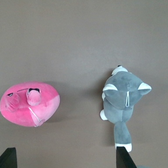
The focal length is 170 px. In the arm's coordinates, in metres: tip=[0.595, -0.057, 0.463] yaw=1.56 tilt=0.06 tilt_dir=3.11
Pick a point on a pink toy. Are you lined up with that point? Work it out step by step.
Pink toy: pixel (30, 104)
Spot straight below the gripper: (73, 97)
Gap right in the image ≈ -0.111 m
Gap up in the image ≈ 0.004 m
Image right, in the arm's axes = (cos(yaw), sin(yaw)) = (cos(1.56), sin(1.56)) = (0.011, 1.000)
Image up, in the arm's axes = (-sin(yaw), cos(yaw)) = (-1.000, 0.011)
Move = gap right × image right + gap up × image up = -0.111 × (0.011, 1.000) + 0.004 × (-1.000, 0.011) = (-0.005, -0.111) m
New position = tip + move = (0.595, -0.057) + (-0.005, -0.111) = (0.590, -0.168) m
Distance to move = √((-0.005)² + (-0.111)²) = 0.111 m
Lined up (within 0.02 m)? 0.111 ≥ 0.02, so no
